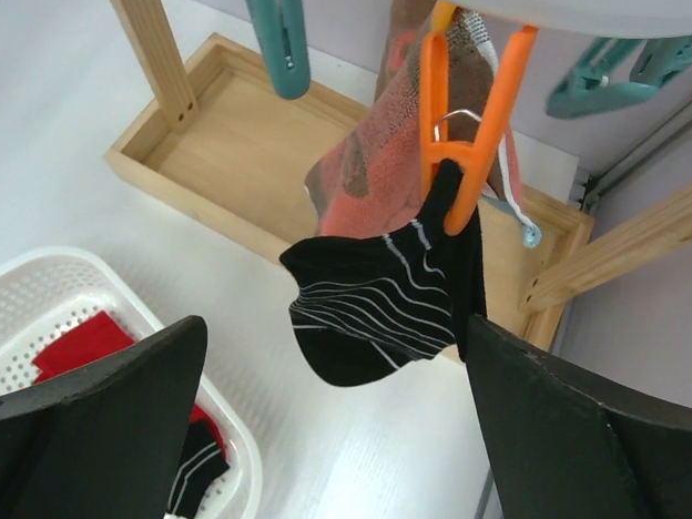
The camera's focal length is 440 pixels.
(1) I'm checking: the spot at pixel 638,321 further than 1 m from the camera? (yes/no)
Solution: no
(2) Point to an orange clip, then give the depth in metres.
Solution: 469,152, 0.137 m
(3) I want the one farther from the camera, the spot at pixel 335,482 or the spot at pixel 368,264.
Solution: the spot at pixel 335,482
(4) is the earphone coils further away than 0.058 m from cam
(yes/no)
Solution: I can't spot any earphone coils.
